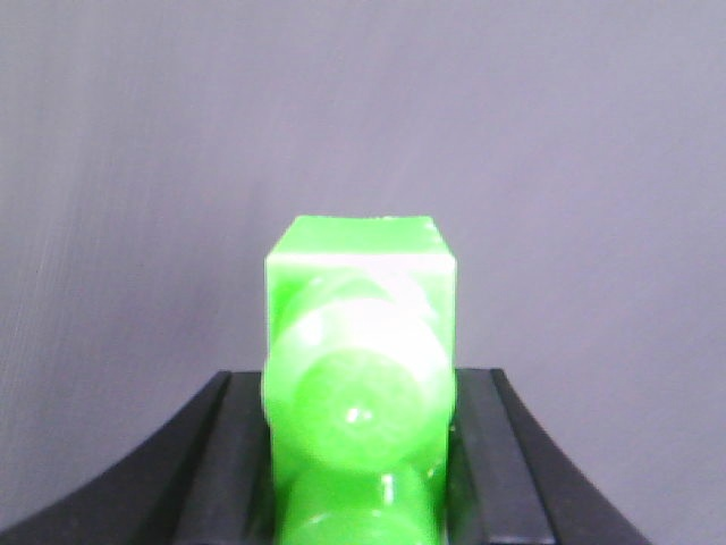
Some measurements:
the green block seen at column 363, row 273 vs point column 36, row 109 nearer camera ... the green block seen at column 363, row 273
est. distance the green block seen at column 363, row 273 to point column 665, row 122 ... 349mm
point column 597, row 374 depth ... 295mm
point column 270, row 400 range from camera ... 87mm
